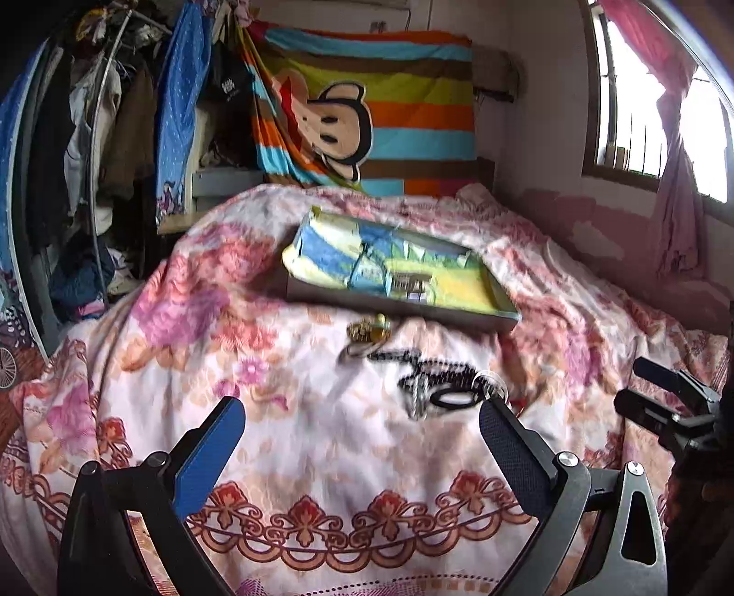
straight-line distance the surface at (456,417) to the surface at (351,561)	14 cm
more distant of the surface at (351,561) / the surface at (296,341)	The surface at (296,341)
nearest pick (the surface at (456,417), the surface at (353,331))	The surface at (456,417)
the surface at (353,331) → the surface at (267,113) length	137 cm
